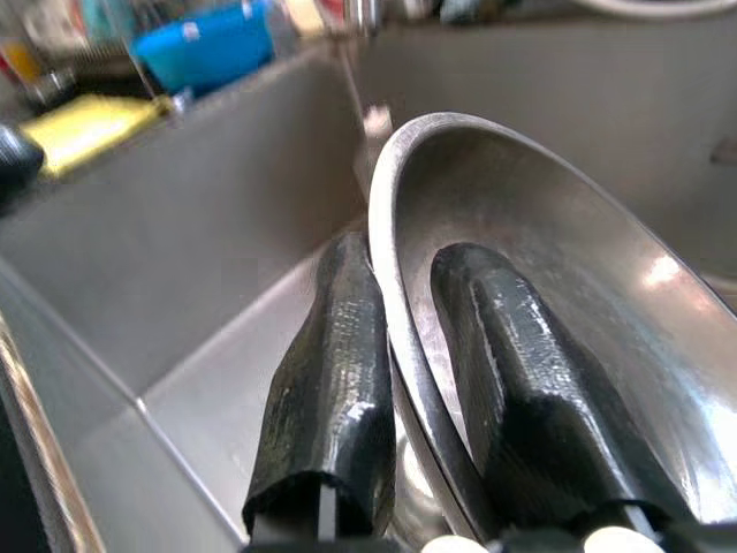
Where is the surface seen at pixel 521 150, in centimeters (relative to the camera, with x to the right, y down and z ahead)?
(5.9, -4.9, 18.2)

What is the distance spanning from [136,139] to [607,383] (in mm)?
450

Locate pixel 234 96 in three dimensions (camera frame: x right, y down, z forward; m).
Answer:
(-0.138, -0.180, 0.465)

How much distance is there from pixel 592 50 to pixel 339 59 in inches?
11.16

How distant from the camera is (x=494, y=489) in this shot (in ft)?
0.22

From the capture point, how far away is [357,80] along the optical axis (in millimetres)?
540

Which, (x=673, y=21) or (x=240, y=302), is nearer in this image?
(x=673, y=21)

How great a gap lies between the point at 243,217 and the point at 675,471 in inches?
16.87

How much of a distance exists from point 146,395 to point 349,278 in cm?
46.8

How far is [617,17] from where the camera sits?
1.039 ft

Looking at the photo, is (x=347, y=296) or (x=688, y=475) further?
(x=688, y=475)

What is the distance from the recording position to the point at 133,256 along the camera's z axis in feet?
1.40

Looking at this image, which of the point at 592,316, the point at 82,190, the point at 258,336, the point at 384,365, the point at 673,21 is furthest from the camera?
the point at 258,336

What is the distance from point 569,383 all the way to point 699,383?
16.6 centimetres

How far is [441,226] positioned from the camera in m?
0.16

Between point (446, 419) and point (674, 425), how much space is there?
0.15m

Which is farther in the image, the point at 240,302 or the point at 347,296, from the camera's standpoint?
the point at 240,302

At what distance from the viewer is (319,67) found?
51.3cm

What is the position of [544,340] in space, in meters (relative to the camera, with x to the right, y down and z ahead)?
(0.024, 0.009, 0.064)

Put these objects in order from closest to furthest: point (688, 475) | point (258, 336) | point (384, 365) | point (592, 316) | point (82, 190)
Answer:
point (384, 365) → point (688, 475) → point (592, 316) → point (82, 190) → point (258, 336)

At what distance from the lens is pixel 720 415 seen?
175 mm

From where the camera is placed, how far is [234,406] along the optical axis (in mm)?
451

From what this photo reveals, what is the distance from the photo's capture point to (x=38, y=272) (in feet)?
1.25
